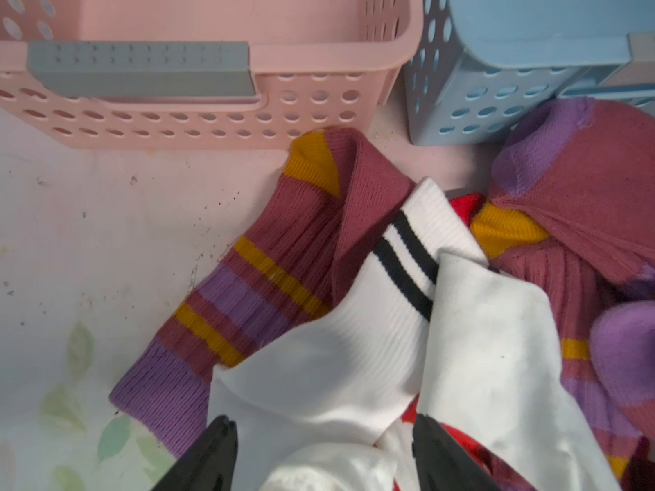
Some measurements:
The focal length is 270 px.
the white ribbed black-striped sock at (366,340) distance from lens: 5.7 inches.
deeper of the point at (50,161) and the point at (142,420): The point at (50,161).
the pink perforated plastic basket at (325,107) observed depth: 5.5 inches.
